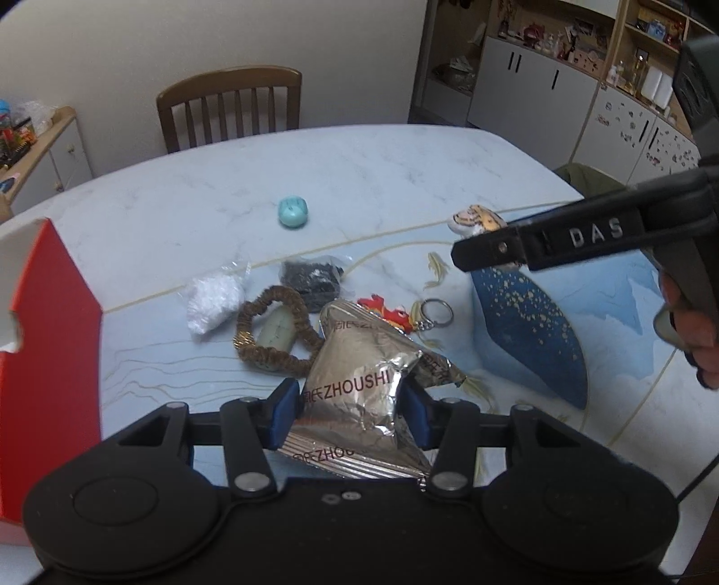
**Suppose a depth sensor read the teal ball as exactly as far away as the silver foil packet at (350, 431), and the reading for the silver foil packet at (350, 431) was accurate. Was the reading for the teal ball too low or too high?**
too low

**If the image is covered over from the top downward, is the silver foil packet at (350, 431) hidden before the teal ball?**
no

